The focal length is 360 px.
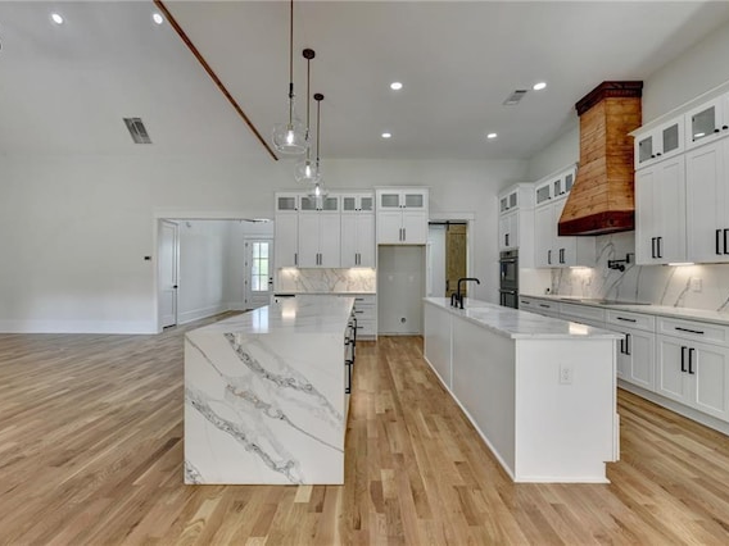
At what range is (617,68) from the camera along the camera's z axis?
13.4ft

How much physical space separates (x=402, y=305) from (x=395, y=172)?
267cm

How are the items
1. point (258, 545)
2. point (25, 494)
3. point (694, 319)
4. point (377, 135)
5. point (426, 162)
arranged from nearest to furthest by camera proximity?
point (258, 545), point (25, 494), point (694, 319), point (377, 135), point (426, 162)

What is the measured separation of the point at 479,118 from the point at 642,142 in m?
2.10

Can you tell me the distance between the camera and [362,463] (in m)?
2.36

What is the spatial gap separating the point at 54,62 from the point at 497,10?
5.97m

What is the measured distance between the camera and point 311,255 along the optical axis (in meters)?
6.79

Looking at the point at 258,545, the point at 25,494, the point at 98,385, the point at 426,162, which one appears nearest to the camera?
the point at 258,545

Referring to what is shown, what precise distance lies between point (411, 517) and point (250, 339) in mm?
1252

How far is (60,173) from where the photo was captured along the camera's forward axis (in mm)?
7057

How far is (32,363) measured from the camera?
475cm

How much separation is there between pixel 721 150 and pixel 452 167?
4.48 metres

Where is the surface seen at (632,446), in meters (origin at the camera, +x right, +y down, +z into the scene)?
(1.90, 1.24, 2.64)

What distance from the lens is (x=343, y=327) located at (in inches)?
90.2

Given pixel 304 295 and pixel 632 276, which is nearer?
pixel 632 276

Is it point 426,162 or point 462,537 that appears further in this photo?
point 426,162

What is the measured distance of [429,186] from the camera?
718cm

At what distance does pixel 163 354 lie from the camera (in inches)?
211

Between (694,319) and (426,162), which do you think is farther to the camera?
(426,162)

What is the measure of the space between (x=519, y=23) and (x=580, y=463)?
144 inches

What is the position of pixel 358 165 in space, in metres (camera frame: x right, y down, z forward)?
(-0.12, -2.10, 7.14)

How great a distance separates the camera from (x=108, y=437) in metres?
2.68

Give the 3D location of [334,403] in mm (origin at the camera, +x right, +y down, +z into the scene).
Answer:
(-176, 748, 2086)
